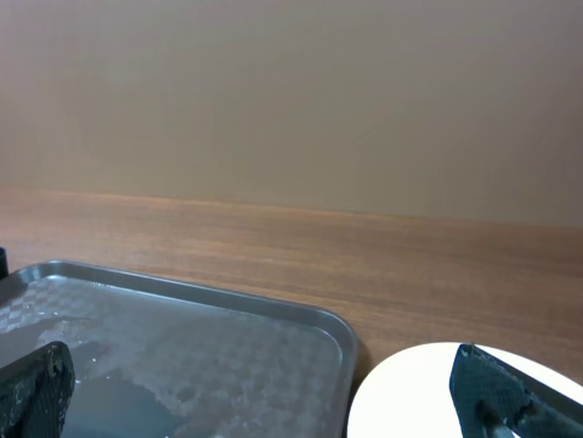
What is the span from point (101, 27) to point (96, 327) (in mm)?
466

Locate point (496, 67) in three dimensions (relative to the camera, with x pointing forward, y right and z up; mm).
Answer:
(509, 255, 190)

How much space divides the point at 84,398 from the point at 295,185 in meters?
0.42

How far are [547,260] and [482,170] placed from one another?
143 millimetres

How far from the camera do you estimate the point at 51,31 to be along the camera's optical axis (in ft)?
1.98

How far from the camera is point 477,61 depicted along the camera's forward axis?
0.51m

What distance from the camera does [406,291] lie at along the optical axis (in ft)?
1.44

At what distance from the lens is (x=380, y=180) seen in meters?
0.60

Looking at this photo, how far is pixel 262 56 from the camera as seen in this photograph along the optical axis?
55.7 cm

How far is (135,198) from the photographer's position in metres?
0.69

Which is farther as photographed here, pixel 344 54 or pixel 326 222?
pixel 326 222

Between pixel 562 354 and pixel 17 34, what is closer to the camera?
pixel 562 354

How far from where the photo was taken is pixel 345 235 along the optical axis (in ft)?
1.84

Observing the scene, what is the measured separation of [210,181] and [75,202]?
253 millimetres

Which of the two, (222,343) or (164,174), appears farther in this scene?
(164,174)

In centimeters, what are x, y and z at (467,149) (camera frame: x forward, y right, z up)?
(55.8, 24.0, 9.6)

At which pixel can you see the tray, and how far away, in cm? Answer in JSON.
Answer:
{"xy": [243, 321], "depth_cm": 38.8}

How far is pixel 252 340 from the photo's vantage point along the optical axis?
1.197ft
